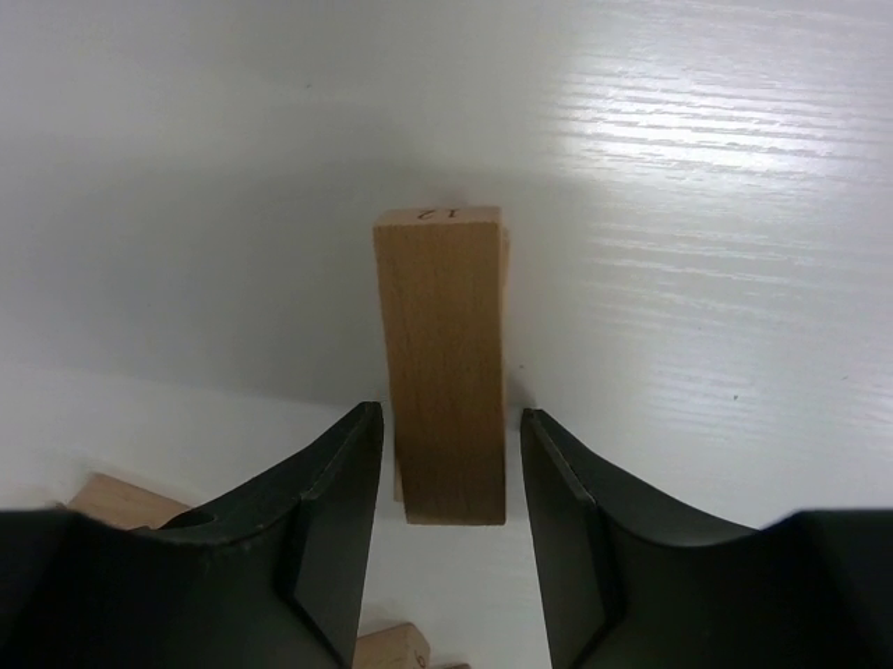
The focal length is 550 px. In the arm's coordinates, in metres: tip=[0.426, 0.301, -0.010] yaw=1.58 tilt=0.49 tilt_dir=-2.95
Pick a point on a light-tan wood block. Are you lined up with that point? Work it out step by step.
Light-tan wood block: at (441, 257)
Where the gripper would land: (446, 420)
Error right in the image: about 0.001 m
Error up in the image: about 0.051 m
Image right, in the arm's axes = (cos(yaw), sin(yaw)) = (cos(1.58), sin(1.58)) = (-0.009, 1.000)
Image up, in the arm's axes = (-sin(yaw), cos(yaw)) = (-1.000, -0.009)
Move = error right * image right + error up * image up = 0.001 * (-0.009, 1.000) + 0.051 * (-1.000, -0.009) = (-0.051, 0.001) m
Goal = tip + move = (0.426, 0.301) + (-0.051, 0.001) = (0.375, 0.302) m
Distance to move = sqrt((-0.051)^2 + 0.001^2) = 0.051 m
Lined up (within 0.02 m)? 0.051 >= 0.02, so no
